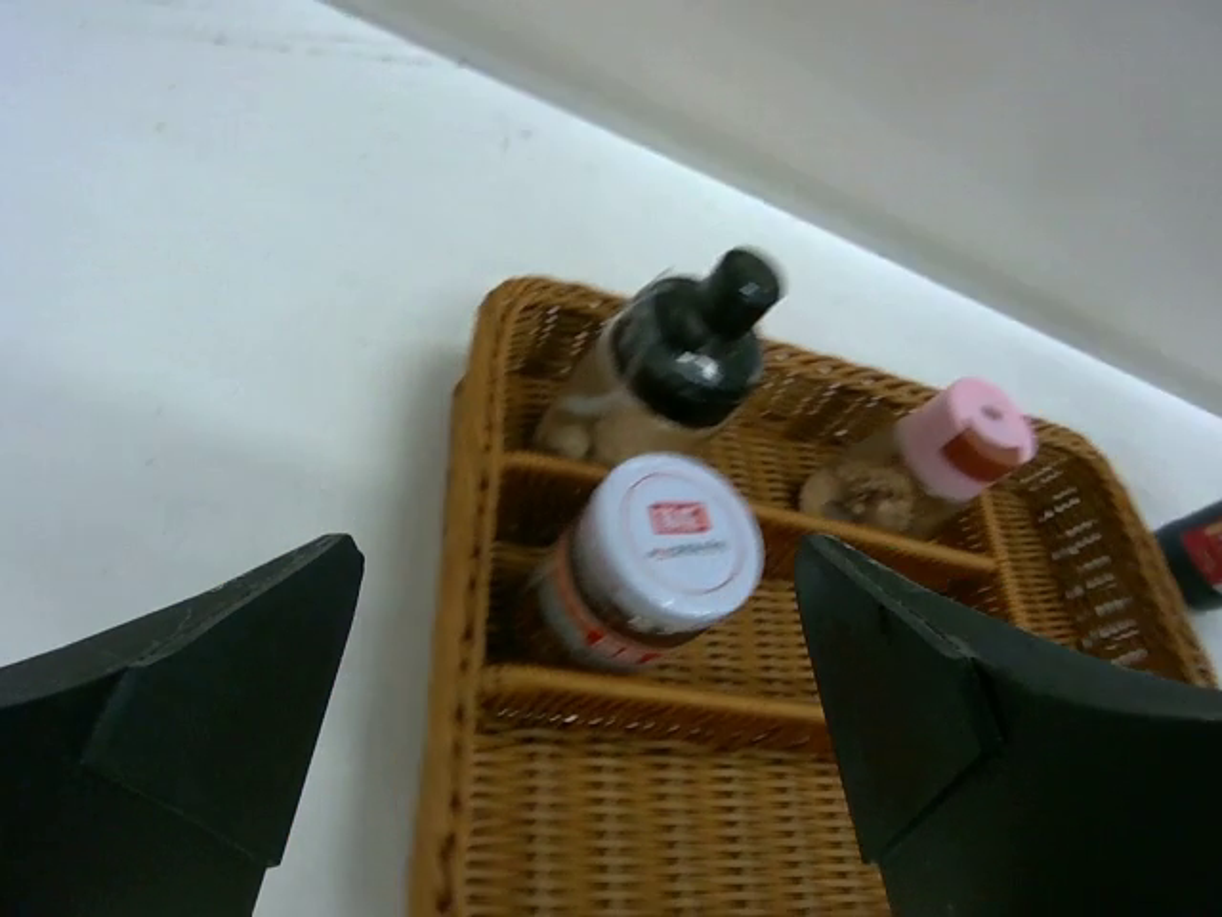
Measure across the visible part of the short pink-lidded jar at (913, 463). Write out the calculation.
Real size ≈ 5.1 cm
Edges: (889, 424), (947, 518)
Size in pixels = √((947 − 889)² + (518 − 424)²) = 110 px
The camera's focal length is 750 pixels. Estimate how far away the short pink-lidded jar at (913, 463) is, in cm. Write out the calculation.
Depth = focal length × real size ÷ size in pixels = 750 × 5.1 ÷ 110 = 34.8 cm
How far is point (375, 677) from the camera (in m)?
0.287
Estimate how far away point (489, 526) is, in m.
0.271
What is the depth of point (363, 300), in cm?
37.7
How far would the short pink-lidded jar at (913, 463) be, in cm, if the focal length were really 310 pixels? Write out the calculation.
Depth = focal length × real size ÷ size in pixels = 310 × 5.1 ÷ 110 = 14.4 cm
